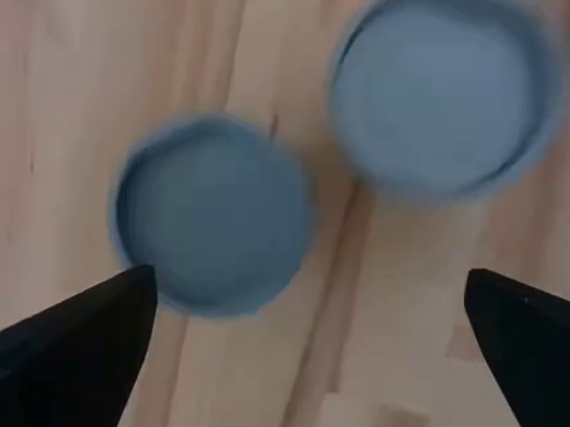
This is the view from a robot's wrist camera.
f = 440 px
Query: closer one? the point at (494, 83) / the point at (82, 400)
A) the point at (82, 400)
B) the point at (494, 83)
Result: A
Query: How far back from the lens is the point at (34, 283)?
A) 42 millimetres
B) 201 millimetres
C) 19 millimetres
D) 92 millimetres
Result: B
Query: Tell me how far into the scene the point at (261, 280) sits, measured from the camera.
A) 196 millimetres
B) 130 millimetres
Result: B
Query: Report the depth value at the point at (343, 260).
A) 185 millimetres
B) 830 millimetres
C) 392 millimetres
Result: A
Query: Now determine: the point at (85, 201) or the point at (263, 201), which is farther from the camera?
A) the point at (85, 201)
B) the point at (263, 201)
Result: A
